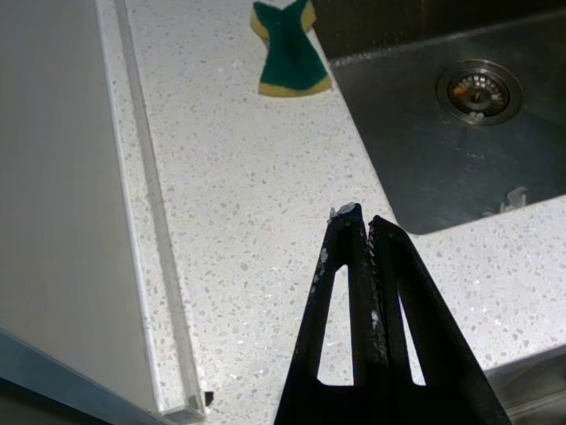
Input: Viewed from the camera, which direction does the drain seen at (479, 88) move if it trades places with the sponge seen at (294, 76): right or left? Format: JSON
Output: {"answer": "left"}
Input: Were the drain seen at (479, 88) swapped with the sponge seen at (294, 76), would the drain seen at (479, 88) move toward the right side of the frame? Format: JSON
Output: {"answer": "no"}
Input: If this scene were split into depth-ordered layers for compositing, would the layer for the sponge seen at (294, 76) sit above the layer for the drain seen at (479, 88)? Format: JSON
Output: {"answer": "yes"}
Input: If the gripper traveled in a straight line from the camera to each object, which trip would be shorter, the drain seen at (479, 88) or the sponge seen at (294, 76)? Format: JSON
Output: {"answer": "the sponge"}
